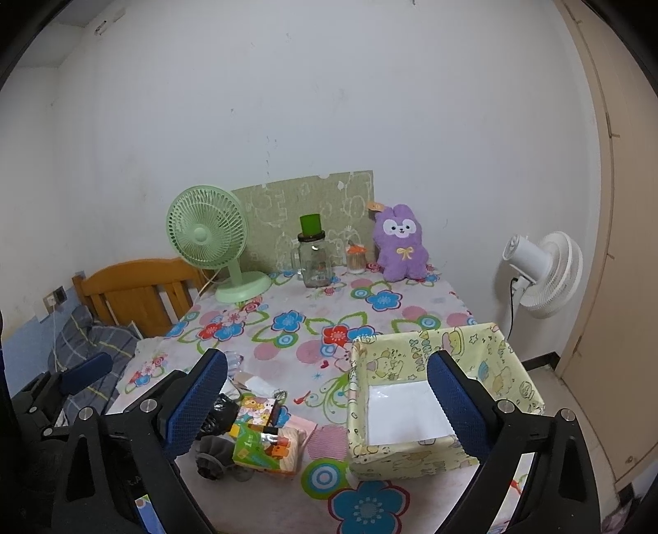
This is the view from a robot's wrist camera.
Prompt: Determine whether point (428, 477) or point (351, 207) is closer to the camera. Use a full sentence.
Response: Looking at point (428, 477) and point (351, 207), the camera sits closer to point (428, 477).

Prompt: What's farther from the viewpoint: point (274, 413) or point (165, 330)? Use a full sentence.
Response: Of the pair point (274, 413) and point (165, 330), the one farther out is point (165, 330).

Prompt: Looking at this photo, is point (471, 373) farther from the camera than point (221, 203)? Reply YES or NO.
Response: NO

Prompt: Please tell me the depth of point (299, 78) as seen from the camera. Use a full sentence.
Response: Point (299, 78) appears at a camera distance of 55.3 cm.

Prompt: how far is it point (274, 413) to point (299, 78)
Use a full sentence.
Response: Taking depth into account, point (274, 413) and point (299, 78) are 80.4 cm apart.

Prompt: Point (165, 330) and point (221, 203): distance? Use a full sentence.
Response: The real-world distance between point (165, 330) and point (221, 203) is approximately 72.8 cm.

